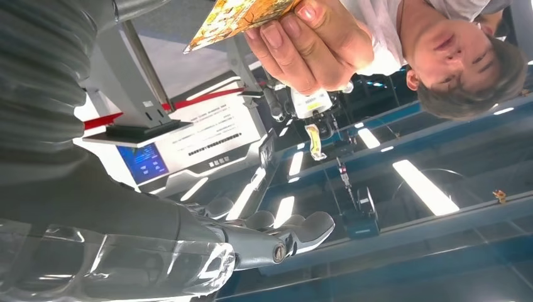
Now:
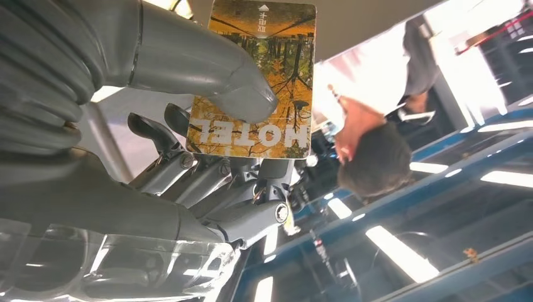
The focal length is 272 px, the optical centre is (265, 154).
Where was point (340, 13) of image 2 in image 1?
out of view
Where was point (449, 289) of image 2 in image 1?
[466, 225]
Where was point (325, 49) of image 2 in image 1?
out of view
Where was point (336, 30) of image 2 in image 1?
out of view
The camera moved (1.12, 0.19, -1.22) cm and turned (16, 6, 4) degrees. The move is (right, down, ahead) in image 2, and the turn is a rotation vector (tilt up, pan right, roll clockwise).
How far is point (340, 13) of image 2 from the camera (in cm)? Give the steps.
Same point in image 1: out of view, so can't triangulate
Depth ≈ 38.2 cm
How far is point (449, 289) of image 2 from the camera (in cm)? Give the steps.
Same point in image 1: (466, 225)
Lens distortion: small
With the camera's turn undone = (466, 225) rotated by (-16, -6, -4) degrees = (451, 291)
Disparity in x = 451 − 449 = 2 px, too small to triangulate
Depth ≈ 209.5 cm
